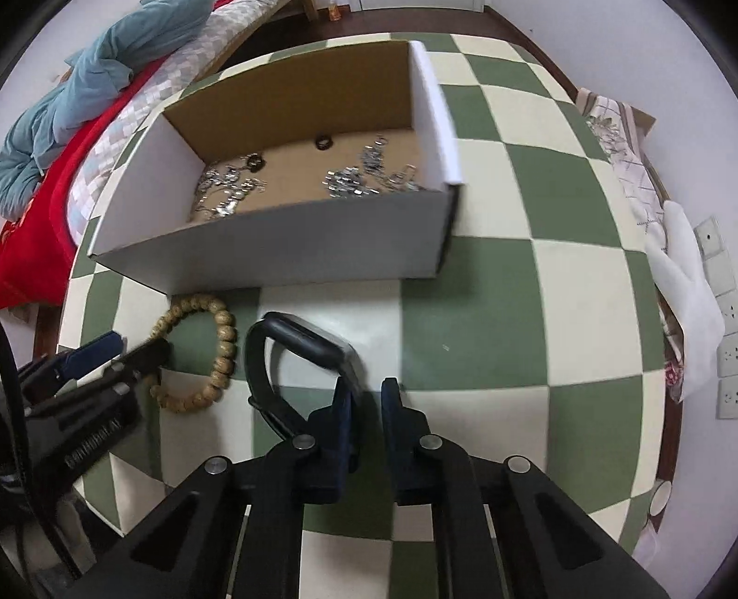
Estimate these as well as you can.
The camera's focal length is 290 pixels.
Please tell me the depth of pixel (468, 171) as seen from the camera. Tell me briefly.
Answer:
Estimated at 0.160 metres.
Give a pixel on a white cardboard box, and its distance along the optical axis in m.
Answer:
(294, 253), 0.116 metres
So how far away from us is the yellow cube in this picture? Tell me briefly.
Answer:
I can't tell, because I don't see any yellow cube.
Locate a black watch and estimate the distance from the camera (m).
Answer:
(298, 343), 0.109 metres
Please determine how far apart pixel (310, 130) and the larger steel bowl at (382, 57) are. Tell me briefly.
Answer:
I don't see the larger steel bowl anywhere in the frame.
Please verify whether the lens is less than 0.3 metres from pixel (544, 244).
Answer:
Yep
